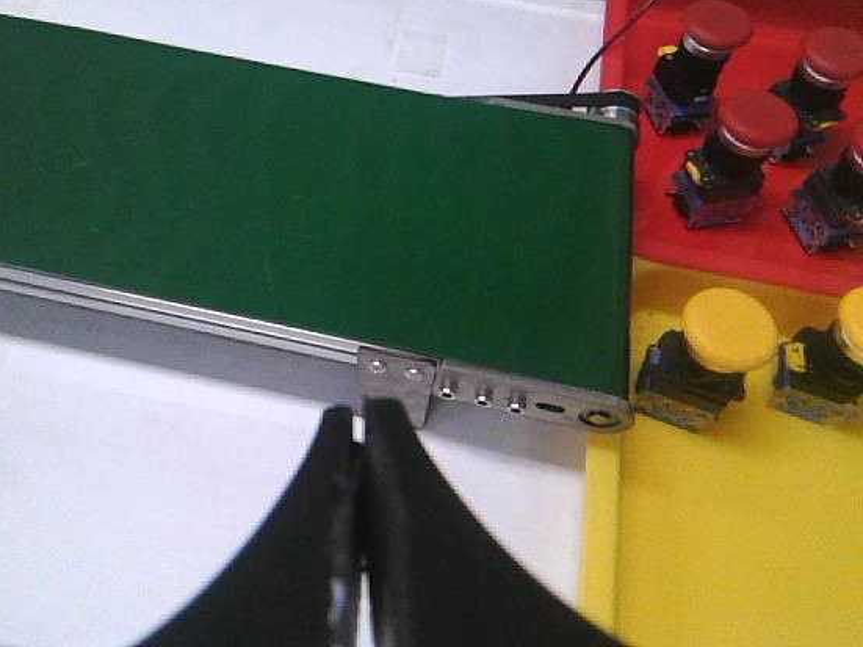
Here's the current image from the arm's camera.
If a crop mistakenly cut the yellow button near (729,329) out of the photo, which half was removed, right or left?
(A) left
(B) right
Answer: B
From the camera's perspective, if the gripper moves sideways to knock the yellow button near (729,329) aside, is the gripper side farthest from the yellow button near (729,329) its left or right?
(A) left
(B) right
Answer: A
